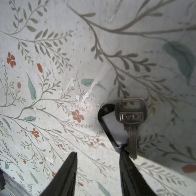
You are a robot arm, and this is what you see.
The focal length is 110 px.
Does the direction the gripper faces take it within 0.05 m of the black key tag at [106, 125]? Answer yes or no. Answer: Yes
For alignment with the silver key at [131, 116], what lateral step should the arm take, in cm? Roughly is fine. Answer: 3 cm right
